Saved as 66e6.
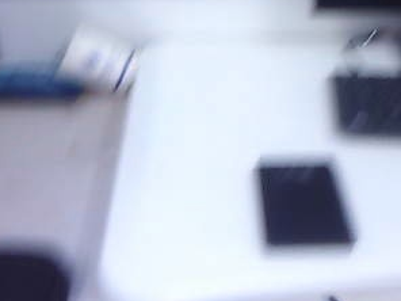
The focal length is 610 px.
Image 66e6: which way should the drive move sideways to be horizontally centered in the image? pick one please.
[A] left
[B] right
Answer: A
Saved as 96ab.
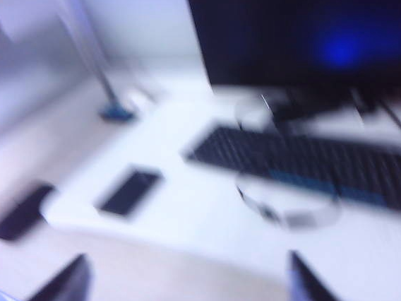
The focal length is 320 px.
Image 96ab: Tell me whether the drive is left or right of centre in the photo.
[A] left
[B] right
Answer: A
